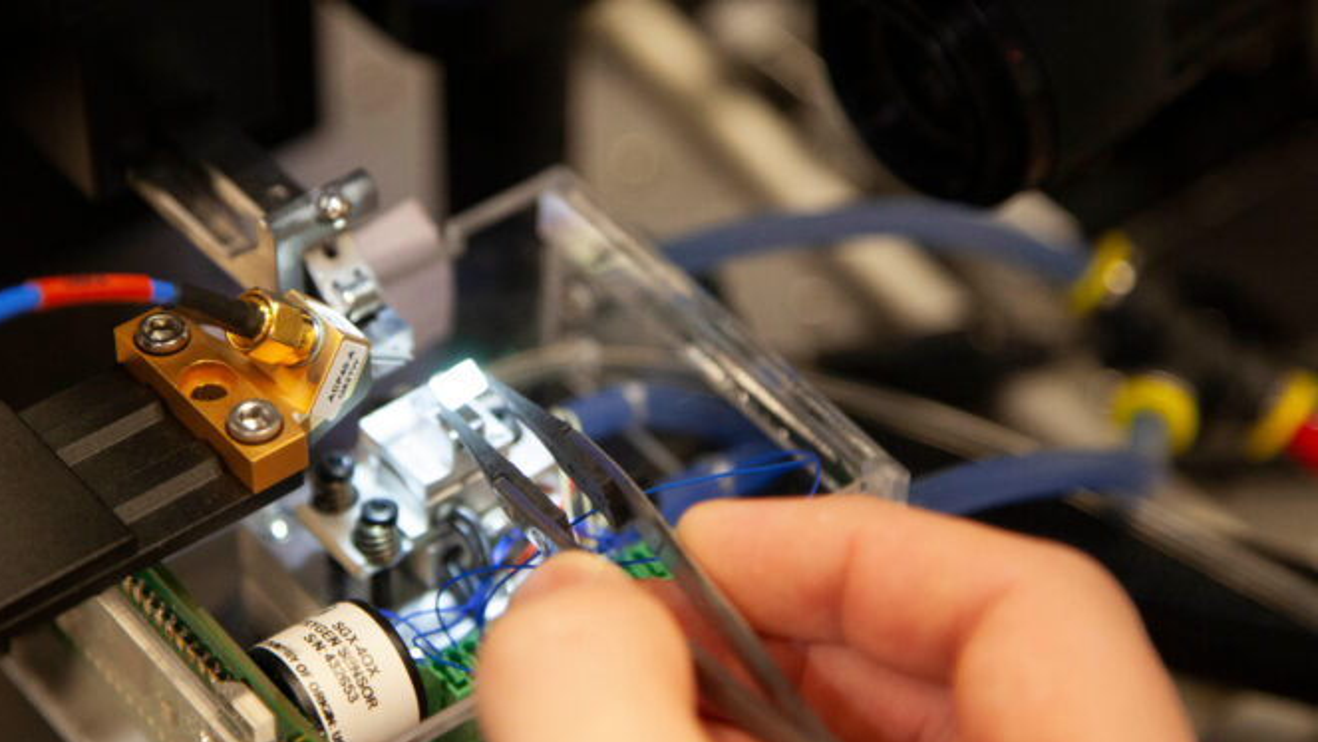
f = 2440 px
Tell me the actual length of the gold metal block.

1.0 inches

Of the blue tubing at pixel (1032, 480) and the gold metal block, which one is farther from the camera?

the blue tubing

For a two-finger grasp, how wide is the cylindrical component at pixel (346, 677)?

0.7 inches

